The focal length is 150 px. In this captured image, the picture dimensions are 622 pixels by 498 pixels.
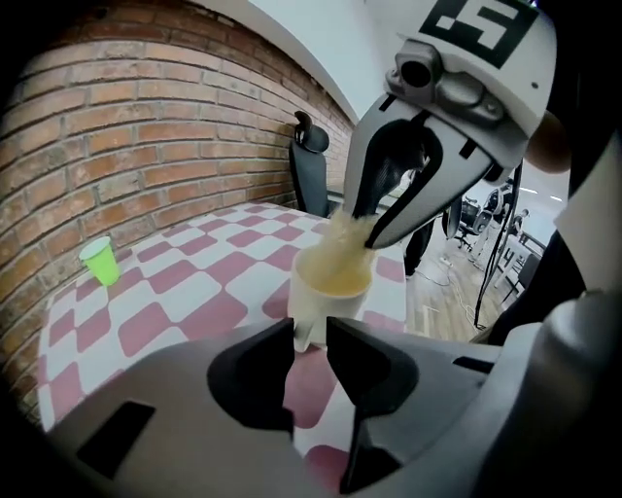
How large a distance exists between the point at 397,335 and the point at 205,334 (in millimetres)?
206

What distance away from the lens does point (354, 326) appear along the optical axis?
0.093 metres

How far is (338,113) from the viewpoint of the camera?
3.343 ft

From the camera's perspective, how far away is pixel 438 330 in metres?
0.936

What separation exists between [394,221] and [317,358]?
0.538ft

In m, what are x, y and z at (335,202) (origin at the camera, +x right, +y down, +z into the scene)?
(0.187, -0.346, 1.116)

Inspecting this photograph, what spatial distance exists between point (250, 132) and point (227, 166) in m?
0.173

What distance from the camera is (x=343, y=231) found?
4.27 inches

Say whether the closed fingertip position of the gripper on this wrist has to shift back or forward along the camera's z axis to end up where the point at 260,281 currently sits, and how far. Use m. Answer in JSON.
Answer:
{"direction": "forward", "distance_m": 0.128}

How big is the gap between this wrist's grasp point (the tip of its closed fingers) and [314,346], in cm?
8.3

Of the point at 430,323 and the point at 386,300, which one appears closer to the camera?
the point at 386,300

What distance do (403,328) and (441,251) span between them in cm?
307.2

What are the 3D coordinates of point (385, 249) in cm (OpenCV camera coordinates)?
(20.8, 0.7, 39.1)

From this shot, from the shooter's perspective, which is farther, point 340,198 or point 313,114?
point 340,198

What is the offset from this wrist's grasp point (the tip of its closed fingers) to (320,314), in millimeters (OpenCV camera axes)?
(0, 12, 25)

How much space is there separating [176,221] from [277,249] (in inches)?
13.87

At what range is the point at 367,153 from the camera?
98mm

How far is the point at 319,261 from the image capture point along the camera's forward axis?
5.11 inches

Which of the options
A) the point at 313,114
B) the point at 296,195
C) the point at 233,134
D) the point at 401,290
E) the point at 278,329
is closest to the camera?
the point at 278,329

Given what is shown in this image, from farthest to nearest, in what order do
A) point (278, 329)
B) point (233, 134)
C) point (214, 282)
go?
point (233, 134)
point (214, 282)
point (278, 329)

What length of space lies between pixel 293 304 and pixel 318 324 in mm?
34

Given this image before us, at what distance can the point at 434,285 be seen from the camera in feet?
4.709

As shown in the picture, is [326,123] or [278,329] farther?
[326,123]

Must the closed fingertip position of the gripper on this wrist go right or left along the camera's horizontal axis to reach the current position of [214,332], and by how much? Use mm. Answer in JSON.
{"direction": "left", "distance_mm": 131}

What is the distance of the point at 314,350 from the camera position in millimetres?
154

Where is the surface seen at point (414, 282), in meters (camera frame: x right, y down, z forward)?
(1.175, 0.410, 1.464)

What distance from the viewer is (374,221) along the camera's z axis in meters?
0.111
